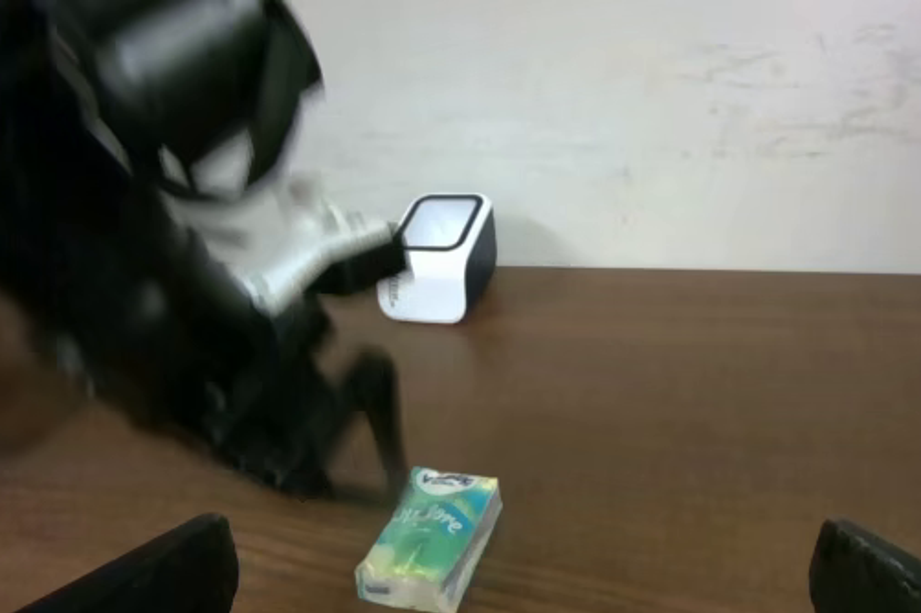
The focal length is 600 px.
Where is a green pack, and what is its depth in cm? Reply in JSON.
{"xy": [413, 571], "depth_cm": 27.6}
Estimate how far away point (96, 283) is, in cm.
18.6
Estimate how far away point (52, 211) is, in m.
0.174
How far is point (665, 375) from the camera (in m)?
0.448
